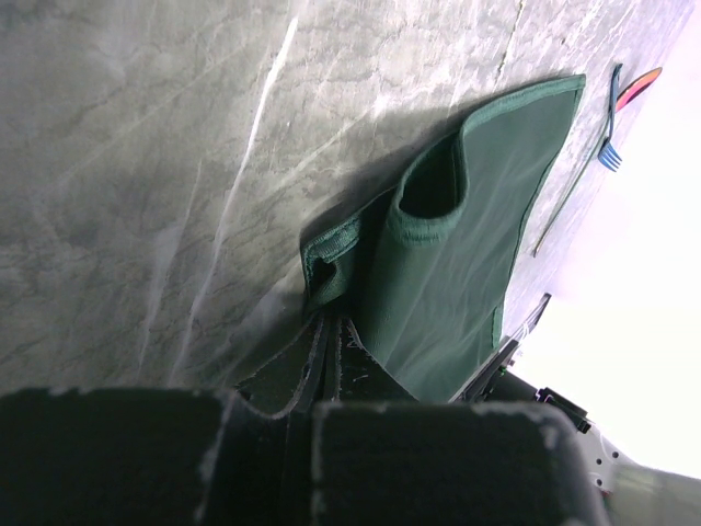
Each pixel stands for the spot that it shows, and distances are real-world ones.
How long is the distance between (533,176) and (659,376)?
0.68 metres

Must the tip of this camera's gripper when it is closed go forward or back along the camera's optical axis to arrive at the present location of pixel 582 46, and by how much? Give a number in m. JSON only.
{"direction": "forward", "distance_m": 0.102}

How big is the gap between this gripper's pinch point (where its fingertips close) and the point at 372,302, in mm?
15

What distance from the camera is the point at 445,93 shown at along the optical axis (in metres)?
0.15

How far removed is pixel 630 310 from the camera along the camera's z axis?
0.74 m

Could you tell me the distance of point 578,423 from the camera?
1.703 feet

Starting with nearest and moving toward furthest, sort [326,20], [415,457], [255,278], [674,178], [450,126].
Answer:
[415,457], [326,20], [255,278], [450,126], [674,178]

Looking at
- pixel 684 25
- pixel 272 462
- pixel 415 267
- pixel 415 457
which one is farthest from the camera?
pixel 684 25

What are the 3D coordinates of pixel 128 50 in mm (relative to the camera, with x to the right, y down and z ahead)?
(-35, -34, 67)

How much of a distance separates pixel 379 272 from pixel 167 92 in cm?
9.0

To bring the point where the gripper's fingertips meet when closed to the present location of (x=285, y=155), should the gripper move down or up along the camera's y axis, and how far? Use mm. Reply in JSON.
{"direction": "up", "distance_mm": 45}

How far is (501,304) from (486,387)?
0.924ft

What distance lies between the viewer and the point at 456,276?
0.25m

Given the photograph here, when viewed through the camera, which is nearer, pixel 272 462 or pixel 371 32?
pixel 272 462

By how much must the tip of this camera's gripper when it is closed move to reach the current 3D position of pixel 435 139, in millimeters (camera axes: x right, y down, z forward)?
(38, -65, 11)

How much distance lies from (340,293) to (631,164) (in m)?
0.73

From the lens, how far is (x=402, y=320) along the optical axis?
0.17m

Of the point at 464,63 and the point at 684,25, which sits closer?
the point at 464,63

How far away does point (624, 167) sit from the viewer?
693 mm

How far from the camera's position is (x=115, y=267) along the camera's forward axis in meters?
0.08

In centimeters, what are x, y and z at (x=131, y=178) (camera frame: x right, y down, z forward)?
(-3.9, -1.6, 7.7)

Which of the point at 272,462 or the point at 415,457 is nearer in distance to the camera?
the point at 415,457

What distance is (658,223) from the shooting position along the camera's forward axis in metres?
0.68

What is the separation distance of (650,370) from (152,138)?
2.967ft

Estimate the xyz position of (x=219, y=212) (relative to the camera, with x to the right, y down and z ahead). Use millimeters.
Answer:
(-29, -12, 97)

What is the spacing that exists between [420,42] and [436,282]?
124 mm

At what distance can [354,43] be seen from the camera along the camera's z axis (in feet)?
0.34
